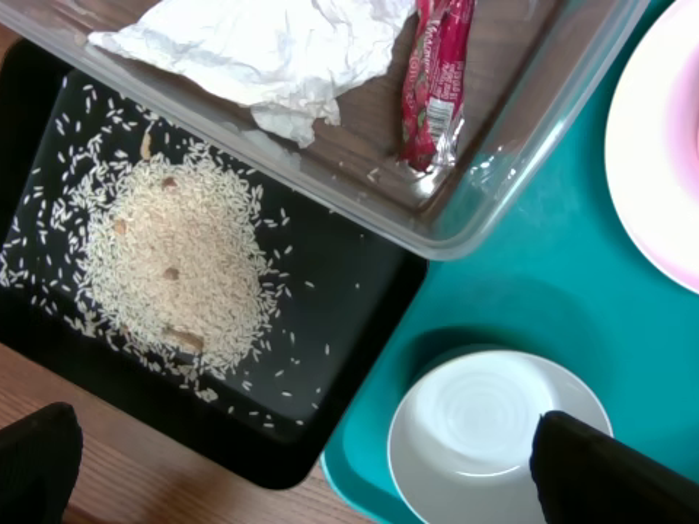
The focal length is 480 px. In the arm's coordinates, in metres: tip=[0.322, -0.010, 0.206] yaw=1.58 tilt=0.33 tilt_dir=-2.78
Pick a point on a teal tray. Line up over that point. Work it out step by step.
Teal tray: at (558, 293)
Where the gripper would land: (349, 263)
Gap right in the picture ≈ 0.129 m
Gap up in the picture ≈ -0.014 m
Picture right, in the arm's axes = (cos(yaw), sin(yaw)) = (cos(1.58), sin(1.58)) = (-0.009, 1.000)
Picture up, in the arm's axes = (-sin(yaw), cos(yaw)) = (-1.000, -0.009)
Move = gap right × picture right + gap up × picture up = 0.129 × (-0.009, 1.000) + (-0.014) × (-1.000, -0.009) = (0.013, 0.129) m
Goal = tip + move = (0.322, -0.010) + (0.013, 0.129) = (0.335, 0.119) m
Length of the move = √(0.013² + 0.129²) = 0.130 m
Already lined up (within 0.02 m)? 0.130 ≥ 0.02, so no
